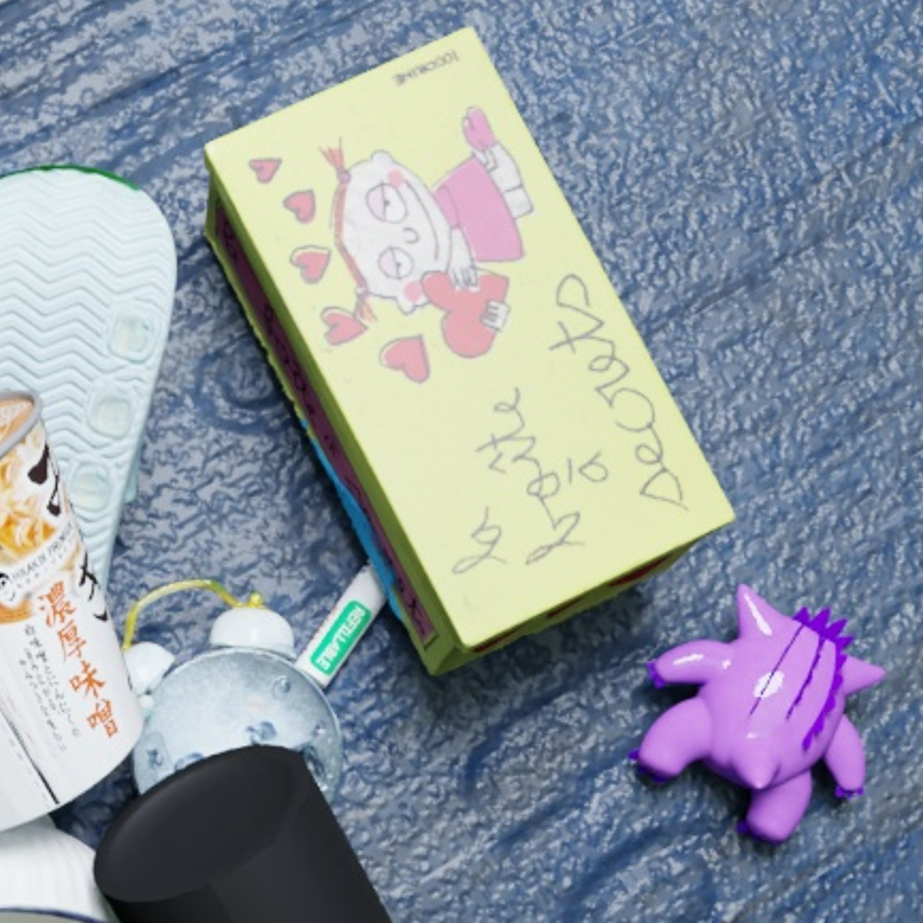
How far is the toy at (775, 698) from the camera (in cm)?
80.2
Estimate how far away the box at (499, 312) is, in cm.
76.7
